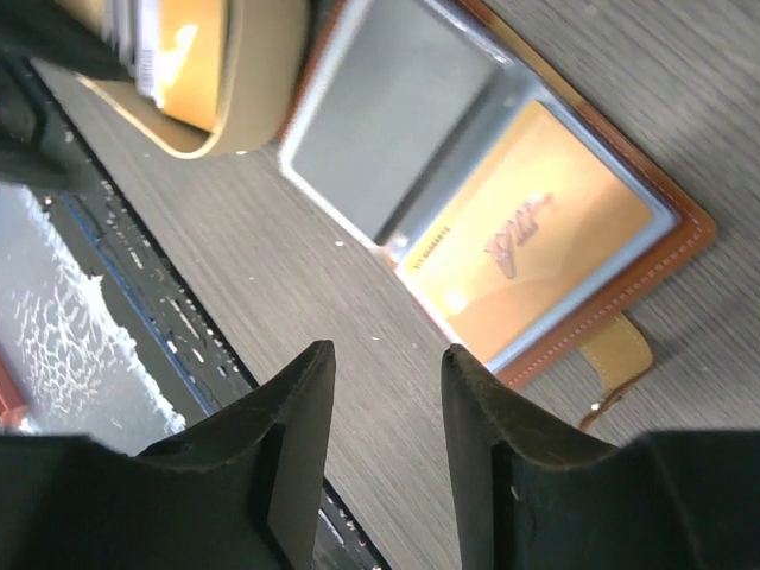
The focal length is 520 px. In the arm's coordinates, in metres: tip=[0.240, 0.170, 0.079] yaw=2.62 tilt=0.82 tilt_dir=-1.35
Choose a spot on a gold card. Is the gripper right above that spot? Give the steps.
Gold card: at (543, 214)
Spot straight below the gripper: (477, 301)
Error right in the picture ≈ 0.023 m
Error up in the picture ≈ 0.035 m
Picture right, in the arm's axes = (cos(yaw), sin(yaw)) = (cos(2.62), sin(2.62)) = (-0.867, 0.498)
Picture up, in the arm's axes = (-sin(yaw), cos(yaw)) = (-0.498, -0.867)
Move = error right · picture right + error up · picture up = 0.023 · (-0.867, 0.498) + 0.035 · (-0.498, -0.867) = (-0.037, -0.019) m
Goal = tip + move = (0.240, 0.170) + (-0.037, -0.019) = (0.203, 0.151) m
Distance to move = √((-0.037)² + (-0.019)²) = 0.042 m
Lined up (within 0.02 m)? 0.042 ≥ 0.02, so no
